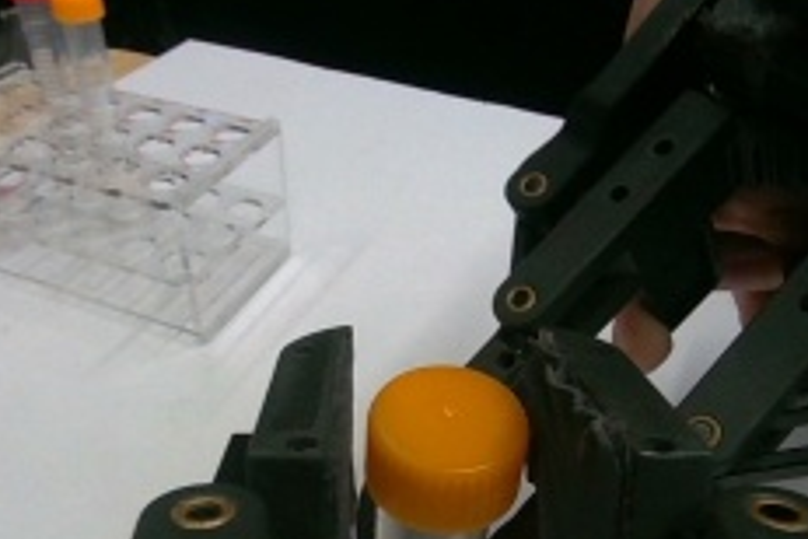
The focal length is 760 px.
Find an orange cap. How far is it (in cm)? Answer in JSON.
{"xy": [449, 425], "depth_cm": 9.1}
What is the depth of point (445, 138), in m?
0.485
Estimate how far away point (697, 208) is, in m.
0.140
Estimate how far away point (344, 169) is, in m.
0.455
